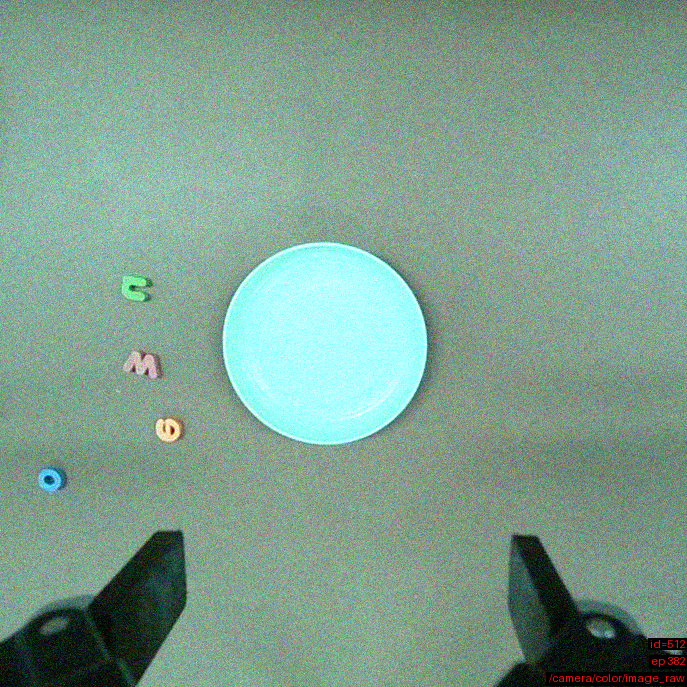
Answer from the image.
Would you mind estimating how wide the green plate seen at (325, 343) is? about 199mm
